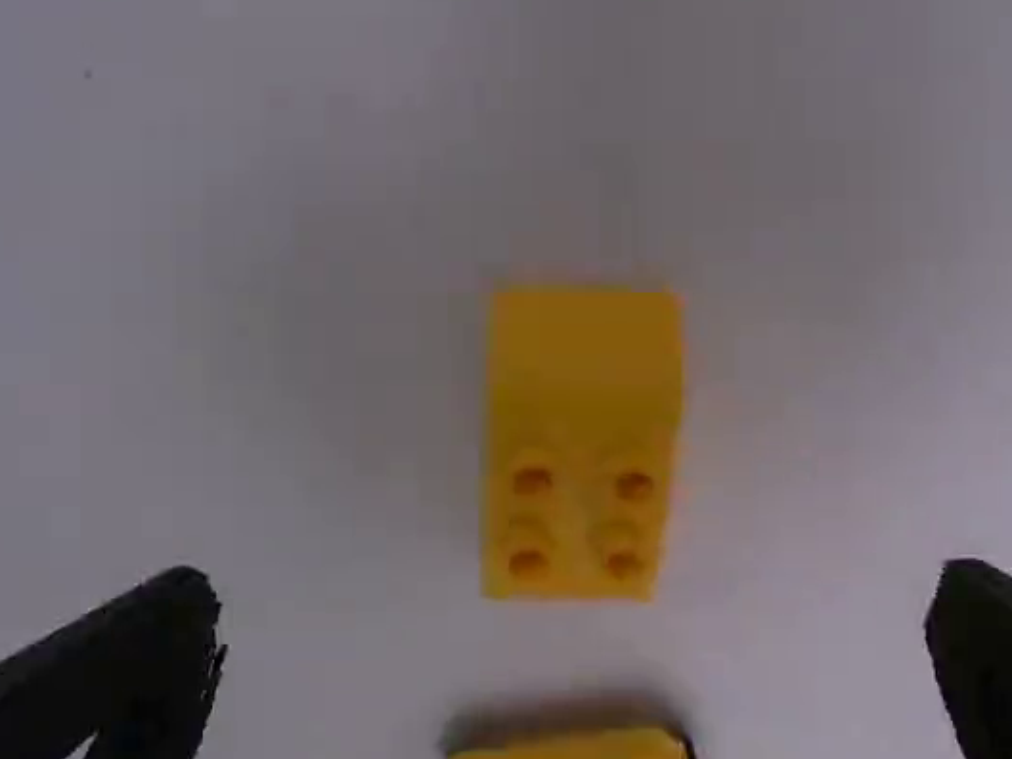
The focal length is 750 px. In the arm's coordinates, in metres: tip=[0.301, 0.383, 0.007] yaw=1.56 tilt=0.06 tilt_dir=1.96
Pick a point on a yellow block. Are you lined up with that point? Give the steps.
Yellow block: at (643, 754)
Spot straight below the gripper: (570, 508)
Gap right in the picture ≈ 0.015 m
Gap up in the picture ≈ -0.071 m
Picture right, in the arm's axes = (cos(yaw), sin(yaw)) = (cos(1.56), sin(1.56)) = (0.011, 1.000)
Picture up, in the arm's axes = (-sin(yaw), cos(yaw)) = (-1.000, 0.011)
Move = gap right * picture right + gap up * picture up = 0.015 * (0.011, 1.000) + (-0.071) * (-1.000, 0.011) = (0.071, 0.014) m
Target = tip + move = (0.301, 0.383) + (0.071, 0.014) = (0.372, 0.397) m
Length of the move = sqrt(0.071^2 + 0.014^2) = 0.072 m
Lined up (within 0.02 m)? 0.072 >= 0.02, so no
